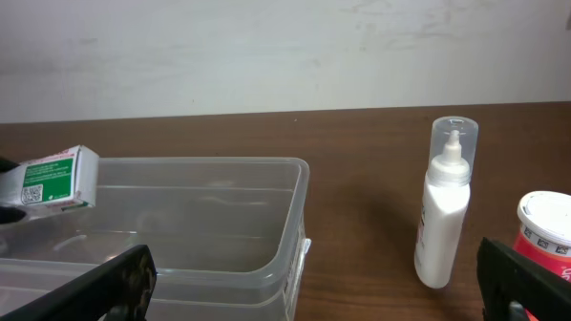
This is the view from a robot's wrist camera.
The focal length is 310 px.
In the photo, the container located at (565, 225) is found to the right of the gripper.
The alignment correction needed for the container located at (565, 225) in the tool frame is 6.0 in to the right and 1.8 in down.
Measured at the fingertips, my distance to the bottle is 6.4 in.
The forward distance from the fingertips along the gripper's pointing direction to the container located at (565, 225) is 2.9 in.
